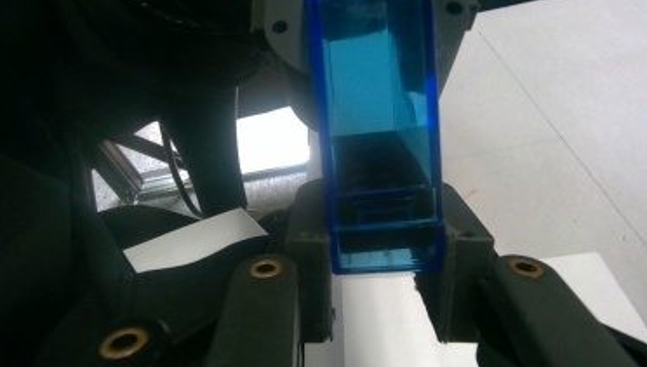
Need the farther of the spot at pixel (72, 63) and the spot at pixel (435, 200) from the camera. the spot at pixel (72, 63)
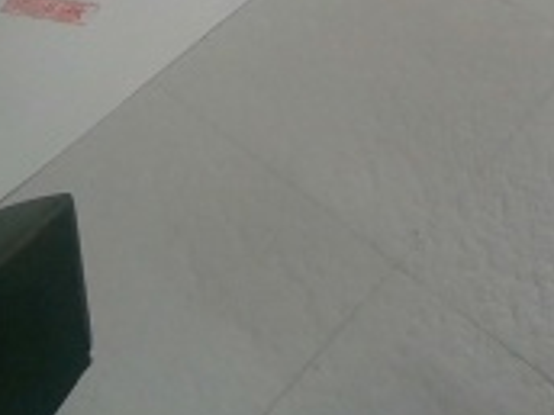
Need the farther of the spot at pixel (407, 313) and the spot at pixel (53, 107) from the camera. the spot at pixel (53, 107)
